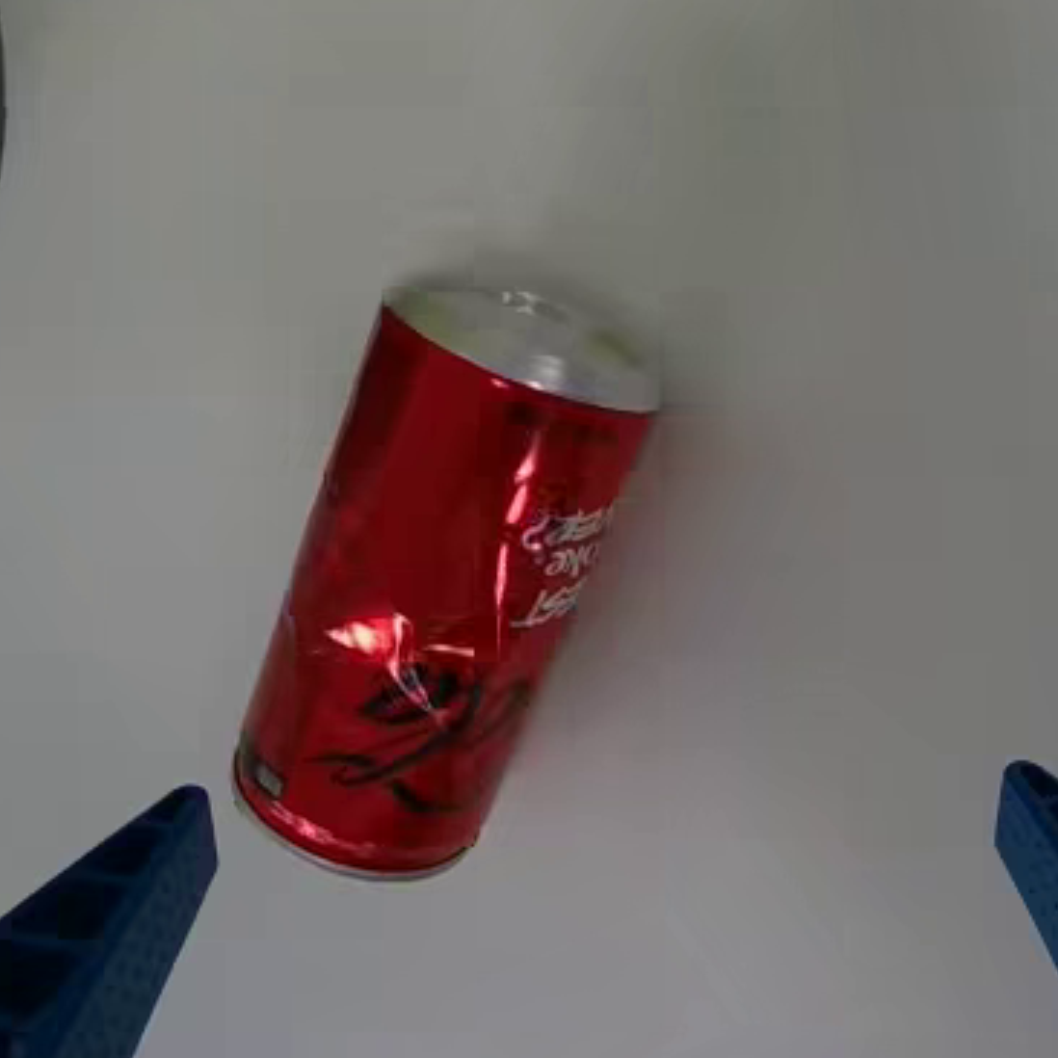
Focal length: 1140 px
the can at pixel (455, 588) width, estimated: 0.049 metres
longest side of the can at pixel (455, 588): 0.116 metres
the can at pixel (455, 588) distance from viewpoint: 0.190 metres
